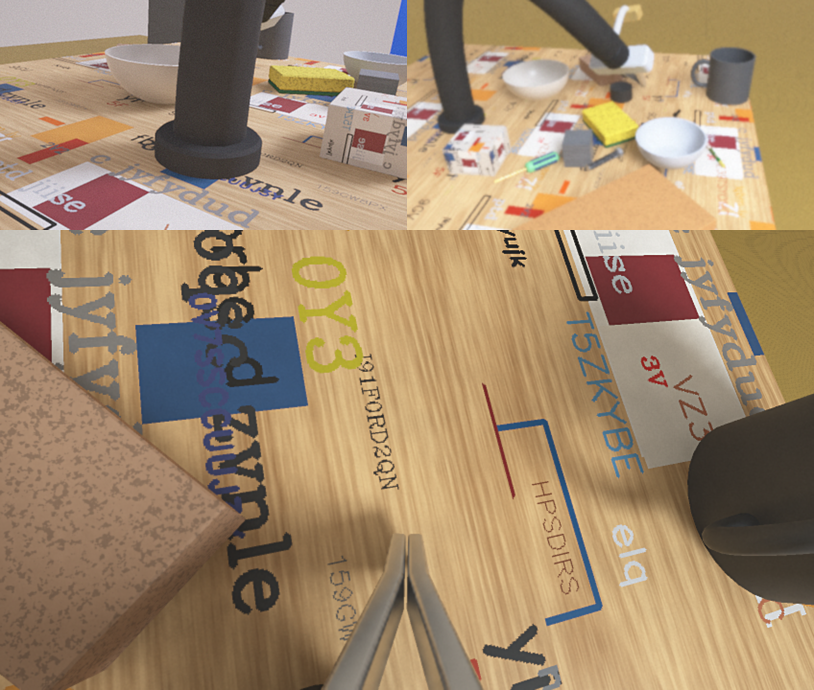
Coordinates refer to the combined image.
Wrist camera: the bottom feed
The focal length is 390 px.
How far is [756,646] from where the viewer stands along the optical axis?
0.176 meters

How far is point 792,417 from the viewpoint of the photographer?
6.19 inches

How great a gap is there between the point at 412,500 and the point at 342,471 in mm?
30

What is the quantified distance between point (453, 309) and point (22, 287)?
171 mm

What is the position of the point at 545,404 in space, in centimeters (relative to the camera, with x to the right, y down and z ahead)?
(6.5, -2.6, 18.5)

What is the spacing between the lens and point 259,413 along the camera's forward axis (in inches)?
6.12

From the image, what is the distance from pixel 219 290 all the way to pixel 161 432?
0.211 feet

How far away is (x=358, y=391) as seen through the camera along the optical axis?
16.7 centimetres

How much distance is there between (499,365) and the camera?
7.29 inches

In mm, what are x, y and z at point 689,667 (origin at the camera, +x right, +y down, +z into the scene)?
(119, 88, 167)

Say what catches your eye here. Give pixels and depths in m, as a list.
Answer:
- box (86, 527): 0.104 m

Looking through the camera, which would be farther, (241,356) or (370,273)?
(370,273)

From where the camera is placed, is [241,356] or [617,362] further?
[617,362]

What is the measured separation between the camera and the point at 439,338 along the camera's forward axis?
0.596 ft

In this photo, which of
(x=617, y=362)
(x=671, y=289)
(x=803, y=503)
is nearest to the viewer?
(x=803, y=503)

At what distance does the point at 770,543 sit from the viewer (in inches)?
4.83

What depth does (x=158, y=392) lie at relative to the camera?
14.9cm

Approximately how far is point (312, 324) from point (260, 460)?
0.063m
